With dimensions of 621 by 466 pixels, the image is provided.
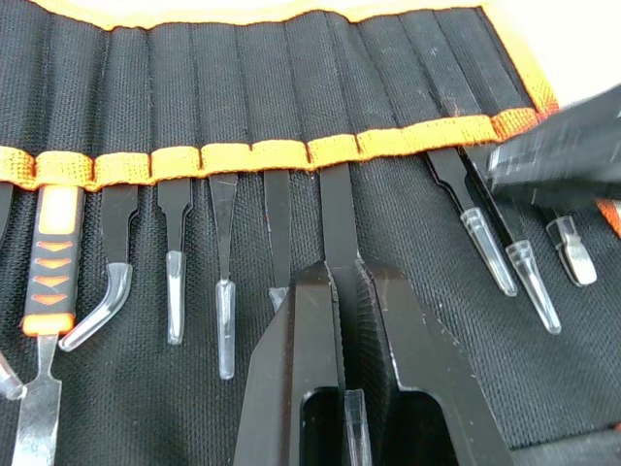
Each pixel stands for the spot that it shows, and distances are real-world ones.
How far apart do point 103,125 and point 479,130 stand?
119mm

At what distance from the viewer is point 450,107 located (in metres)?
0.13

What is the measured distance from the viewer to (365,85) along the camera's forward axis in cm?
13.1

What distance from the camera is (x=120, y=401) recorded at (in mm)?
90

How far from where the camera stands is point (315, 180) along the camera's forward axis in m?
0.12

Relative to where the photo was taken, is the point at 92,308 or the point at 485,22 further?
the point at 485,22

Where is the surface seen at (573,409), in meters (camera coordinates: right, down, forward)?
(0.065, 0.044, 0.094)

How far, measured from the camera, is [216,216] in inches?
4.31

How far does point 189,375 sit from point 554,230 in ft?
0.36

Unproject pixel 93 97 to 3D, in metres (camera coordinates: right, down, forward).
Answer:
(-0.068, -0.042, 0.119)

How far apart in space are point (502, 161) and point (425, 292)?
0.04 metres

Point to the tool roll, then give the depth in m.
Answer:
[292, 58], 0.135 m

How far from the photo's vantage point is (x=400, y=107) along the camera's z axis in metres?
0.13

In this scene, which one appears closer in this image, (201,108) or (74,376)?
(74,376)

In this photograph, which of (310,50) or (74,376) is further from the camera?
(310,50)

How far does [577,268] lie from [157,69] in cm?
14.3

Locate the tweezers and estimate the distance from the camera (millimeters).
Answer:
[337,218], 110 millimeters

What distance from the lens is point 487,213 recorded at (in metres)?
0.11

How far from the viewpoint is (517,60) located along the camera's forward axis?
0.14 m
